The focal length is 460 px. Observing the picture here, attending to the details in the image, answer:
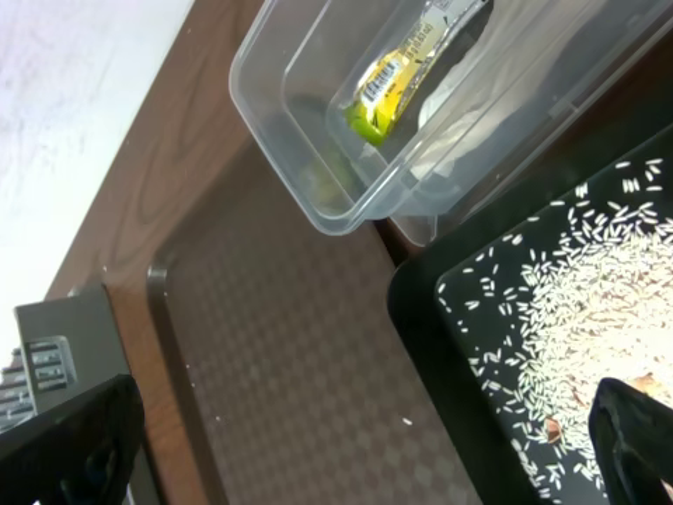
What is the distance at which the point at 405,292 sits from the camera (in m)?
0.277

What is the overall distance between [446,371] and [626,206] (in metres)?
0.131

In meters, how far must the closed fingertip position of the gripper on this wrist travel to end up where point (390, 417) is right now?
0.231

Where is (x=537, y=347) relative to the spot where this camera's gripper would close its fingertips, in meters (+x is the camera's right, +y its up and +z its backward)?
(0.106, -0.018, -0.150)

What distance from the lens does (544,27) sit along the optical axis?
0.210 meters

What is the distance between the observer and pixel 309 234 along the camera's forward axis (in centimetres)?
35.8

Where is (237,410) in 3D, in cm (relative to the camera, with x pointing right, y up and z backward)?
(-8.9, -14.4, -41.9)

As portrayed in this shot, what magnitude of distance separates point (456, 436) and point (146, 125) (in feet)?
1.545

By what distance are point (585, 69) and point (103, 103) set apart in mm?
490

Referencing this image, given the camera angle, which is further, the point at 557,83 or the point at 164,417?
the point at 164,417

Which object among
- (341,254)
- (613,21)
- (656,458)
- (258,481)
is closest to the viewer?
(656,458)

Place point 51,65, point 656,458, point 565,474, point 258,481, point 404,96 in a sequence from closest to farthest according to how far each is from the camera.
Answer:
point 656,458 → point 565,474 → point 404,96 → point 258,481 → point 51,65

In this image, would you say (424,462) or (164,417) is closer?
(424,462)

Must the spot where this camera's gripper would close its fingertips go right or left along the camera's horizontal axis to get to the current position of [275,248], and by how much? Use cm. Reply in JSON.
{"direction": "left", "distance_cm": 5.5}

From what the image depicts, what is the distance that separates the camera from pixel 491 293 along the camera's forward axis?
263mm

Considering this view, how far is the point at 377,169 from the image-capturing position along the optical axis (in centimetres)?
28.5

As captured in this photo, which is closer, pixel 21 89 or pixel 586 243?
pixel 586 243

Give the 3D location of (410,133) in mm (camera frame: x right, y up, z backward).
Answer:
(46, 73, -279)

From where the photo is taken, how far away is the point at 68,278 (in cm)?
68.0

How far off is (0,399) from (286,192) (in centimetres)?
53.3

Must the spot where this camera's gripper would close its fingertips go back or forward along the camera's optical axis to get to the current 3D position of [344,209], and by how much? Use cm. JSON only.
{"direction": "forward", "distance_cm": 13.1}

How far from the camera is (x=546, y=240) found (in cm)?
24.2

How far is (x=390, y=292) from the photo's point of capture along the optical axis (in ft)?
0.864

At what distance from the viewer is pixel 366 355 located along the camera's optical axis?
32.2 cm

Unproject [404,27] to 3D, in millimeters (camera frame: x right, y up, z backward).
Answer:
(42, 137, -273)

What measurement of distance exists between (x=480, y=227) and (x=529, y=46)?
0.098m

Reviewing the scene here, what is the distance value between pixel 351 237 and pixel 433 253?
7.2cm
